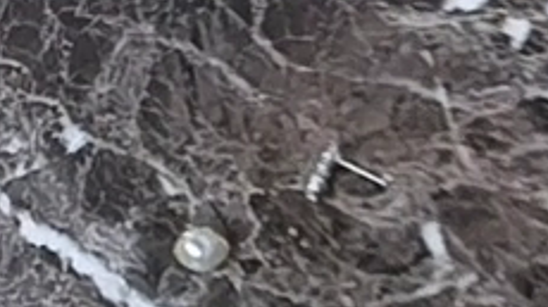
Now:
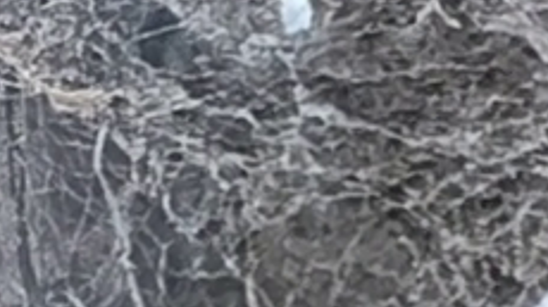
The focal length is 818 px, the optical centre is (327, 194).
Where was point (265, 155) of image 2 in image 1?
out of view
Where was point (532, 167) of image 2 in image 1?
out of view
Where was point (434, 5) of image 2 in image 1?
out of view
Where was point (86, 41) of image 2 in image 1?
out of view
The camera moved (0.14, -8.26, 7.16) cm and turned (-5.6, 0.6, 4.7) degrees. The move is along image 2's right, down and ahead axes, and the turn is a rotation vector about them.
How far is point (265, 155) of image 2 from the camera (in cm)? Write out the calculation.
Match in image 1: out of view, so can't triangulate
Depth by eye ≈ 11.3 cm
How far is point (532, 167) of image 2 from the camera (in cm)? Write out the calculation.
Match in image 1: out of view, so can't triangulate
Depth by eye ≈ 10.1 cm
